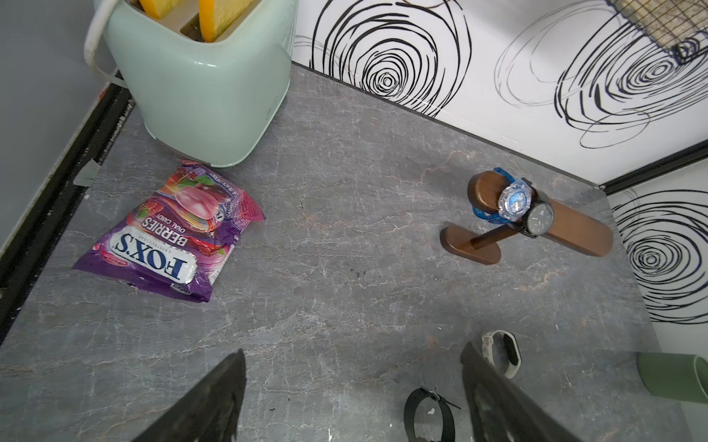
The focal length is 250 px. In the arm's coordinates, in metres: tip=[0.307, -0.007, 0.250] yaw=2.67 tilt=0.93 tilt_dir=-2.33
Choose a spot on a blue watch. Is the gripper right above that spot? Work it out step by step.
Blue watch: at (516, 198)
Going straight down, the gripper lands at: (280, 345)
Offset right in the picture ≈ 0.242 m
Offset up in the picture ≈ 0.153 m
Picture right, in the arm's axes = (cos(yaw), sin(yaw)) = (cos(2.67), sin(2.67)) = (-0.891, 0.454)
Picture up, in the arm's axes = (-sin(yaw), cos(yaw)) = (-0.454, -0.891)
Move = offset right × picture right + offset up × picture up = 0.242 × (-0.891, 0.454) + 0.153 × (-0.454, -0.891) = (-0.285, -0.026) m
Goal = tip + move = (0.307, -0.007) + (-0.285, -0.026) = (0.022, -0.033) m
Length of the move = √((-0.285)² + (-0.026)²) = 0.286 m
Lined up (within 0.02 m)? 0.286 ≥ 0.02, so no
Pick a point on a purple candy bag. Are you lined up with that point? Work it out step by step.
Purple candy bag: at (172, 236)
Going straight down, the gripper lands at: (280, 345)
Offset right in the picture ≈ -0.131 m
Offset up in the picture ≈ 0.102 m
Picture right, in the arm's axes = (cos(yaw), sin(yaw)) = (cos(2.67), sin(2.67)) = (-0.891, 0.454)
Picture up, in the arm's axes = (-sin(yaw), cos(yaw)) = (-0.454, -0.891)
Move = offset right × picture right + offset up × picture up = -0.131 × (-0.891, 0.454) + 0.102 × (-0.454, -0.891) = (0.070, -0.150) m
Goal = tip + move = (0.307, -0.007) + (0.070, -0.150) = (0.377, -0.157) m
Length of the move = √(0.070² + (-0.150)²) = 0.166 m
Lined up (within 0.02 m)? 0.166 ≥ 0.02, so no
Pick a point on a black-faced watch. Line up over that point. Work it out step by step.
Black-faced watch: at (541, 218)
Going straight down, the gripper lands at: (280, 345)
Offset right in the picture ≈ 0.293 m
Offset up in the picture ≈ 0.141 m
Picture right, in the arm's axes = (cos(yaw), sin(yaw)) = (cos(2.67), sin(2.67)) = (-0.891, 0.454)
Picture up, in the arm's axes = (-sin(yaw), cos(yaw)) = (-0.454, -0.891)
Move = offset right × picture right + offset up × picture up = 0.293 × (-0.891, 0.454) + 0.141 × (-0.454, -0.891) = (-0.325, 0.007) m
Goal = tip + move = (0.307, -0.007) + (-0.325, 0.007) = (-0.018, 0.000) m
Length of the move = √((-0.325)² + 0.007²) = 0.325 m
Lined up to begin with (within 0.02 m)? 0.325 ≥ 0.02, so no
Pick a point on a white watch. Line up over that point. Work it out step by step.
White watch: at (502, 351)
Going straight down, the gripper lands at: (280, 345)
Offset right in the picture ≈ 0.363 m
Offset up in the picture ≈ -0.012 m
Picture right, in the arm's axes = (cos(yaw), sin(yaw)) = (cos(2.67), sin(2.67)) = (-0.891, 0.454)
Picture up, in the arm's axes = (-sin(yaw), cos(yaw)) = (-0.454, -0.891)
Move = offset right × picture right + offset up × picture up = 0.363 × (-0.891, 0.454) + (-0.012) × (-0.454, -0.891) = (-0.318, 0.175) m
Goal = tip + move = (0.307, -0.007) + (-0.318, 0.175) = (-0.011, 0.168) m
Length of the move = √((-0.318)² + 0.175²) = 0.363 m
Lined up to begin with (within 0.02 m)? 0.363 ≥ 0.02, so no
